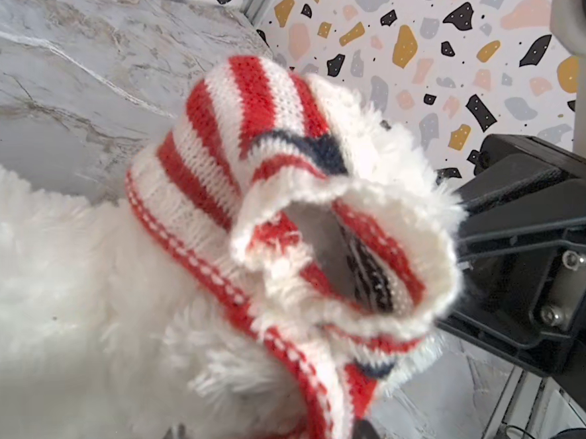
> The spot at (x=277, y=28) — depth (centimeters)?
85.0 cm
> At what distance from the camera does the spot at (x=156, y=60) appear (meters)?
0.565 m
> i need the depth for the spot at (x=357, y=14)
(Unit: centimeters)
76.9 cm
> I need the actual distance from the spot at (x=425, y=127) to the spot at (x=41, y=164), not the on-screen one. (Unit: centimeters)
58.2 cm
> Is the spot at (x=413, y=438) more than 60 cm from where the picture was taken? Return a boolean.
False
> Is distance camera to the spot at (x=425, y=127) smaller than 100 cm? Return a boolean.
True
